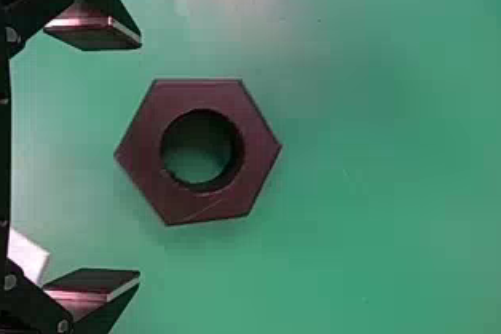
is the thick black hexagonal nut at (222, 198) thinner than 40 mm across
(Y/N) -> N.
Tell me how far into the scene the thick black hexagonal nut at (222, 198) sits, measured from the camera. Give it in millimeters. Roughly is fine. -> 212
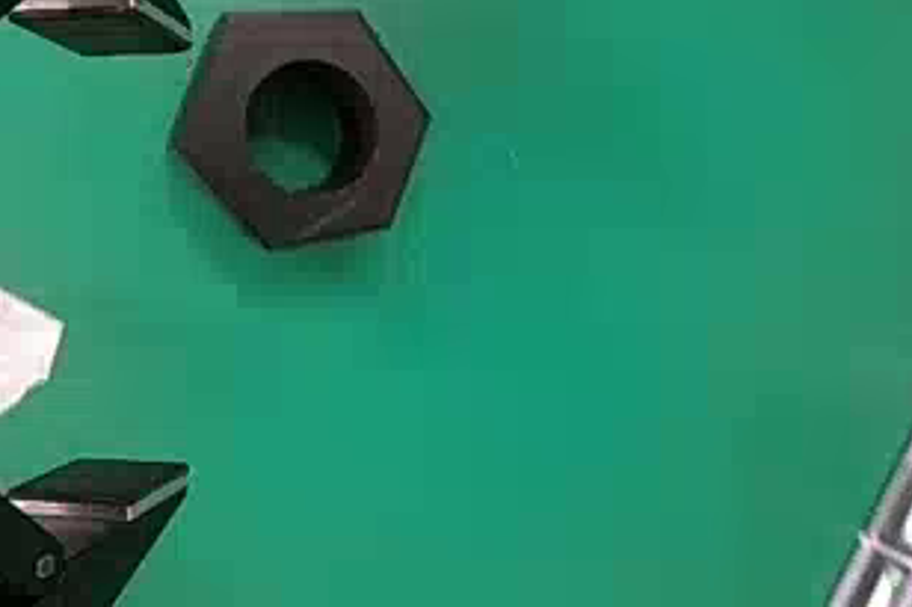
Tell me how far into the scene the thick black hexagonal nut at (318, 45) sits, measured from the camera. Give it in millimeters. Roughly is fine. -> 237
